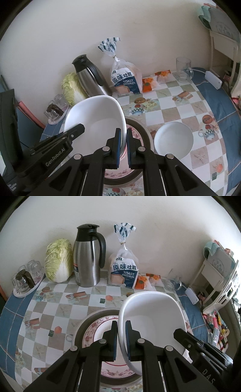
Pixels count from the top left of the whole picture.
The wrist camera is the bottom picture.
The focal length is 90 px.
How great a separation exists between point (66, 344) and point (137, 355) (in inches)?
10.85

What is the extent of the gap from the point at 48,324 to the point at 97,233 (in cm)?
37.6

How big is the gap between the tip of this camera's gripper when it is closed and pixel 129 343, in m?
0.05

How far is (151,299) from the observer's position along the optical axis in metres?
0.14

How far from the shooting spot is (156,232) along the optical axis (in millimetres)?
362

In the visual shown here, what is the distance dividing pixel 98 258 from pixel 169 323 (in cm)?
34.7

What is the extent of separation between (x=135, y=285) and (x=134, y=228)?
0.28m

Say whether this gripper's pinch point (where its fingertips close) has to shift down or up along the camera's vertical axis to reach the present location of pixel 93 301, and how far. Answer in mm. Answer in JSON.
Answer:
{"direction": "up", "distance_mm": 26}

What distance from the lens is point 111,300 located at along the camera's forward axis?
0.39 metres

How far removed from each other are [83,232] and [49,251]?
0.16m

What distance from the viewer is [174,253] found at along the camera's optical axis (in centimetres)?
45.1

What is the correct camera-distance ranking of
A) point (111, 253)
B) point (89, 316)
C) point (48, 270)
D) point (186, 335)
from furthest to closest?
point (111, 253) > point (48, 270) > point (89, 316) > point (186, 335)

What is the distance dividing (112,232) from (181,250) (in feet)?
1.42

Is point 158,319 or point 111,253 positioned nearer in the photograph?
point 158,319

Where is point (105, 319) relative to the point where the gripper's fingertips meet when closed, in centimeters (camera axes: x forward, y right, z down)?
(13.7, -4.3, 2.3)

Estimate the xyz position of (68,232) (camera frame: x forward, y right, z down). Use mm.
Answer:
(329, -268, -344)

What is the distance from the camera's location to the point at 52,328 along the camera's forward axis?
25.8cm

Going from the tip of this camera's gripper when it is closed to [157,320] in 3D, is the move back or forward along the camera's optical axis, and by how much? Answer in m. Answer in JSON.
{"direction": "forward", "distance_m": 0.027}

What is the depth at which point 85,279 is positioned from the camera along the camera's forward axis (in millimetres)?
384

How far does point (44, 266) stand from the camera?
294 mm

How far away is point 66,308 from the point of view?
12.69 inches

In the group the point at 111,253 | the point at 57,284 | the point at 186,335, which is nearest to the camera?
the point at 186,335

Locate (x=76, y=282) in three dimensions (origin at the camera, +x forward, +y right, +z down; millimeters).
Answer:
(411, -212, -86)

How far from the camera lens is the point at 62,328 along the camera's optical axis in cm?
26.9

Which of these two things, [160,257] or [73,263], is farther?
[160,257]

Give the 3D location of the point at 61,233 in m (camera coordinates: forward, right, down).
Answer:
(0.322, -0.307, -0.347)

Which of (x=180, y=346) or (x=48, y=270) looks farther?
(x=48, y=270)
